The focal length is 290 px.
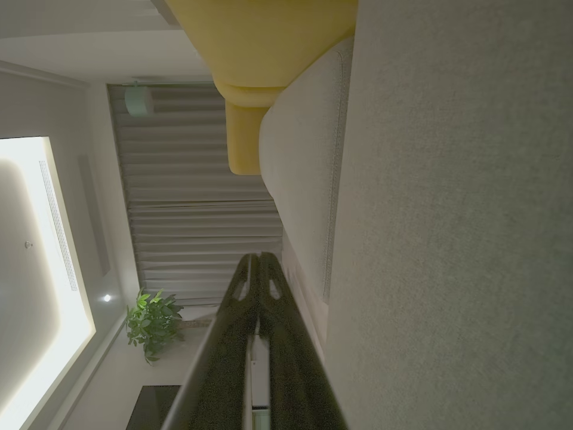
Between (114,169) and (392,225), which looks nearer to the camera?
(392,225)

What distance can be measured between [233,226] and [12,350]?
2551 millimetres

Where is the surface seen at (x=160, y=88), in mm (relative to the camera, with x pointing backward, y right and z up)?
(-3342, -1442, 1451)

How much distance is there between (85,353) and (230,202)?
2427mm

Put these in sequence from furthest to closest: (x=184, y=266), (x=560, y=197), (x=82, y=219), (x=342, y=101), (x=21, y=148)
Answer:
(x=184, y=266), (x=82, y=219), (x=21, y=148), (x=342, y=101), (x=560, y=197)

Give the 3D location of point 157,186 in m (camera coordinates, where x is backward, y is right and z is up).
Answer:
(-3.595, -1.613, 0.359)

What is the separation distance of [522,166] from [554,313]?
0.207 feet

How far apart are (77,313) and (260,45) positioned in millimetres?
3493

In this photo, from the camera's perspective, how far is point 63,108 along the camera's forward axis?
2888 millimetres

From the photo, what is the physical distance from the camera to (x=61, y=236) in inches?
107.10

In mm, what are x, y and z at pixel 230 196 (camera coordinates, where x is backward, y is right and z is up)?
(-3748, -723, 231)

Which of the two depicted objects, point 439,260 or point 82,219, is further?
point 82,219

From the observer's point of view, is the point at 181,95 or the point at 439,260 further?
the point at 181,95

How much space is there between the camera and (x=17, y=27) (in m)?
1.496

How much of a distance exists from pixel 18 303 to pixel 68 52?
2065mm

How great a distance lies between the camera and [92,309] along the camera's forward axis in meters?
3.199

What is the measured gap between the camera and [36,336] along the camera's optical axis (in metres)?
2.378

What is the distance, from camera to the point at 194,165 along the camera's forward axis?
3.590 metres

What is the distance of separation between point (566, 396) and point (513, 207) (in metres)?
0.080

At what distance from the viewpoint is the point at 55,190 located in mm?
2634

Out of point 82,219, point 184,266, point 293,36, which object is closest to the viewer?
point 293,36

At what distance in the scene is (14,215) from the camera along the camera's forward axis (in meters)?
2.229

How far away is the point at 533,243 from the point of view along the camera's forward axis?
132 millimetres
